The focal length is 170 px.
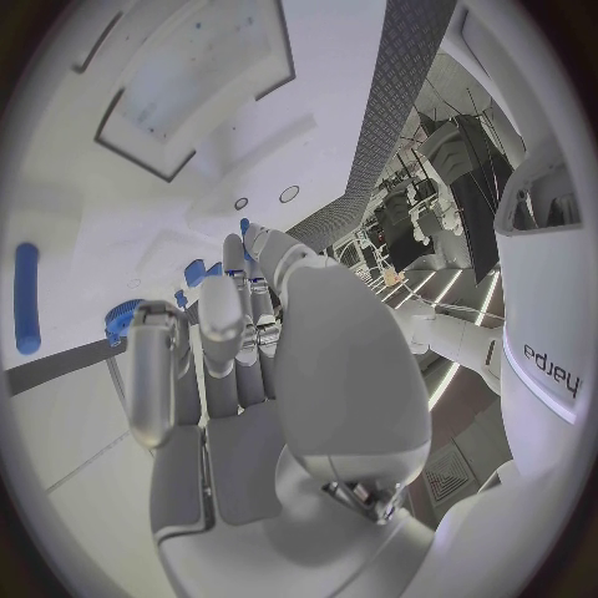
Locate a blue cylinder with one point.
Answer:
[29,300]

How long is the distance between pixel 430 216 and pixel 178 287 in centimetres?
302.9

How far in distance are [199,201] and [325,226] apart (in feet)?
1.009

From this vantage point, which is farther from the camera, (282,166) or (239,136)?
(282,166)

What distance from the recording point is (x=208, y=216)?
124mm

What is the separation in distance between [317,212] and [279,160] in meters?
0.164

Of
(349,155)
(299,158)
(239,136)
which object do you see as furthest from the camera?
(349,155)

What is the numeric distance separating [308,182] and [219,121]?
0.127 m

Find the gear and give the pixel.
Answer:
(120,319)

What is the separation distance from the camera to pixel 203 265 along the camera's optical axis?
173mm

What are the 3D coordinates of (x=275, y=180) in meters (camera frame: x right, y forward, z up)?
(-0.015, 0.133, 0.083)

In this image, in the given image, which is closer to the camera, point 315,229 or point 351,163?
point 351,163

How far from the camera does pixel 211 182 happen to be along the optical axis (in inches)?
3.76

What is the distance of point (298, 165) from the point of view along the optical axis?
5.15 inches

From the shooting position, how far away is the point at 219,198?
0.114 metres

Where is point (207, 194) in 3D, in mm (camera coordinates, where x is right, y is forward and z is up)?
(-62, 103, 60)

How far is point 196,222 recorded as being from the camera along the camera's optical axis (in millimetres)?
121

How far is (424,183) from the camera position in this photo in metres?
1.900

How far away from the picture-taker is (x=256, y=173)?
0.369 ft
